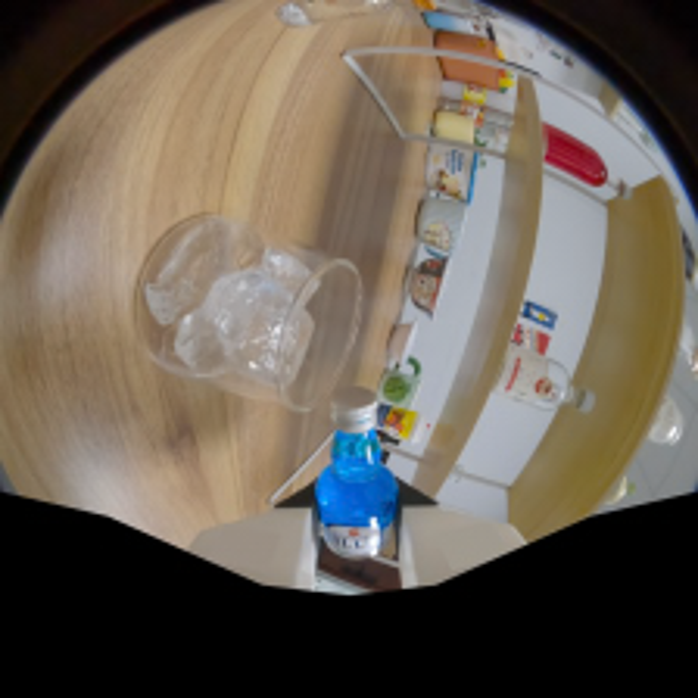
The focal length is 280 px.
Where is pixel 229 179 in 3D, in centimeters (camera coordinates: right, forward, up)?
(-6.3, 11.2, 9.1)

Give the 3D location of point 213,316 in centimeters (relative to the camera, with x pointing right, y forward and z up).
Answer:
(-4.8, 8.7, 1.2)

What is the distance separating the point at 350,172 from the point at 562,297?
6.630ft

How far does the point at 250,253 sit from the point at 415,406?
7.336 ft

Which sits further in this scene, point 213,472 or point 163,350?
point 213,472

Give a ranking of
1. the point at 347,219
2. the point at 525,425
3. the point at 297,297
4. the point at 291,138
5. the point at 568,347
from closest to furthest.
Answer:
the point at 297,297
the point at 291,138
the point at 347,219
the point at 568,347
the point at 525,425

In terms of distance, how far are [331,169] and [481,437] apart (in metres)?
2.327

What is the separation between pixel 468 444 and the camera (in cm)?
208.4

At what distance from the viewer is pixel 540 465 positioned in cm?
28.7

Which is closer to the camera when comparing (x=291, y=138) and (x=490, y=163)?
(x=291, y=138)

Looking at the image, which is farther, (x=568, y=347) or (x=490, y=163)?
(x=568, y=347)

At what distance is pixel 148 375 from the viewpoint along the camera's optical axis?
109mm

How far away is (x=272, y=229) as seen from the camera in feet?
0.528

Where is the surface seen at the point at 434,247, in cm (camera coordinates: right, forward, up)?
(18.0, 52.5, 21.7)

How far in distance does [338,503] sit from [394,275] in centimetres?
44.0

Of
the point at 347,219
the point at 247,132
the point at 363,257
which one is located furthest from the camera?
the point at 363,257

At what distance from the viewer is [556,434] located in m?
0.278

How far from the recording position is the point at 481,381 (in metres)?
0.153

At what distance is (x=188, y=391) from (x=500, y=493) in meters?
2.828

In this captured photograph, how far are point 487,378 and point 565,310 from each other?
2.054m

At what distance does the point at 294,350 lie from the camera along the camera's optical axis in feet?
0.408

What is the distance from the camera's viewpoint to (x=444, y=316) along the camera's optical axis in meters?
1.911

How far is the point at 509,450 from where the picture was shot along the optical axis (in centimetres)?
194.2
